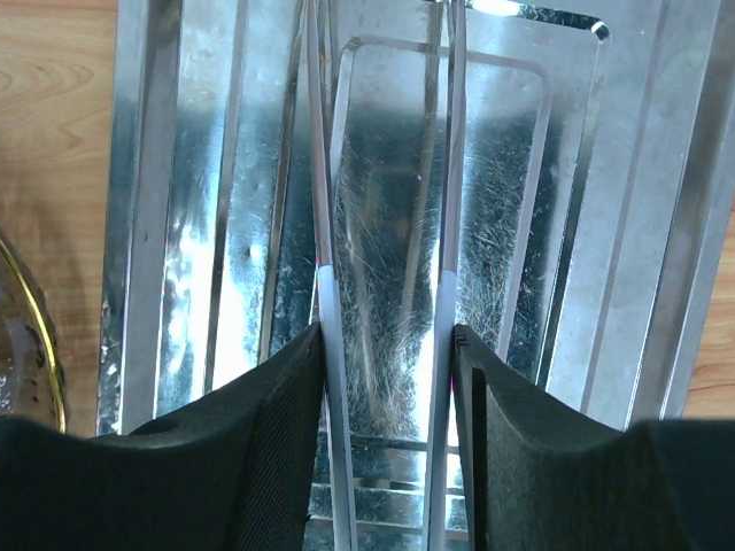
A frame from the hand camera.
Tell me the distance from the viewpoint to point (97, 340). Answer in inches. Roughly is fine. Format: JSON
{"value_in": 9}
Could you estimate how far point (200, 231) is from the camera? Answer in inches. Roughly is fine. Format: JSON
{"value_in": 9}
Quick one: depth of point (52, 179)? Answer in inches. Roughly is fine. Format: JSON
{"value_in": 9}
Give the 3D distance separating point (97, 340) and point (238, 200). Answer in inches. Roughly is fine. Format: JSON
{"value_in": 3}
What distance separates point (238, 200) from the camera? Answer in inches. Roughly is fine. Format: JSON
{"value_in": 8}
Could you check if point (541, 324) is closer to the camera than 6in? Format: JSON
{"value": false}
